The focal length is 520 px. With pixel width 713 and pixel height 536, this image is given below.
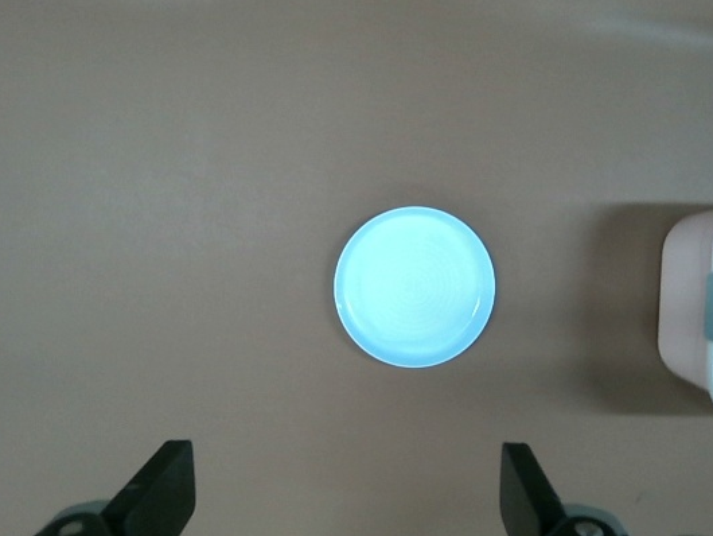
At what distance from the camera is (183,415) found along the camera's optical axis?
62.7 centimetres

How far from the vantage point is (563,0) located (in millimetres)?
606

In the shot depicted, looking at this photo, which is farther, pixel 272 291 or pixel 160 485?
pixel 272 291

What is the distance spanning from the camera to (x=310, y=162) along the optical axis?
61.6cm

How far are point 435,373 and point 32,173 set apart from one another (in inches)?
20.75

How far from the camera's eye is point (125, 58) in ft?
2.018

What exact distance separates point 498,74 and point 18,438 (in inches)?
28.12

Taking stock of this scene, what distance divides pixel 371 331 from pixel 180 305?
227mm

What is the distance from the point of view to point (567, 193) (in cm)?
61.2

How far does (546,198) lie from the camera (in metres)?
0.613

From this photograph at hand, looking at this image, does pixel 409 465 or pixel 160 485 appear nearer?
pixel 160 485

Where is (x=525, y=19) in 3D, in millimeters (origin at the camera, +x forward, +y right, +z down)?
(607, 199, -293)

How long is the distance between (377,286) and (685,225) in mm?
354

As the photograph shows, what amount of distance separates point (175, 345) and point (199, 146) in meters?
0.236

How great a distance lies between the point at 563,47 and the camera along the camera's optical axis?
60.8cm

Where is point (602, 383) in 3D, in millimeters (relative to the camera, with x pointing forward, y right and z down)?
(618, 299, 140)

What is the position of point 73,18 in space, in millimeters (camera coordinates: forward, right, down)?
(615, -326, -287)

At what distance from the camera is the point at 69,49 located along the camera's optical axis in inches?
24.25

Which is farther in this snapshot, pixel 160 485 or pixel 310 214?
pixel 310 214

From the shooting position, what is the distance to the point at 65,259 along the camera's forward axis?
2.044ft

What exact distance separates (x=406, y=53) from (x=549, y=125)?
189mm
